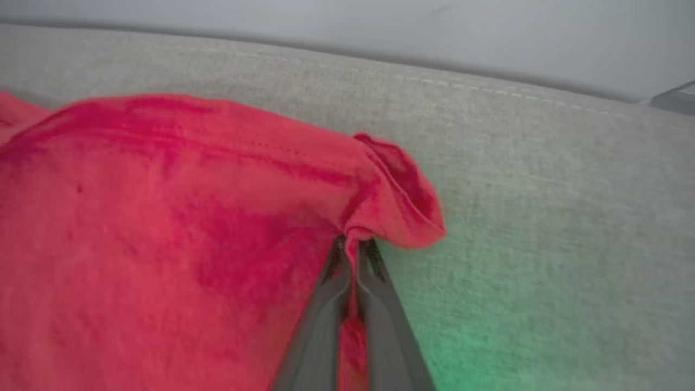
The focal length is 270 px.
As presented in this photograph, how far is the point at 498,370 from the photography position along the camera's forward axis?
10.2 centimetres

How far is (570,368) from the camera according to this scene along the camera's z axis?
104 mm

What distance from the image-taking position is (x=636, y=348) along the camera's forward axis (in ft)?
0.341
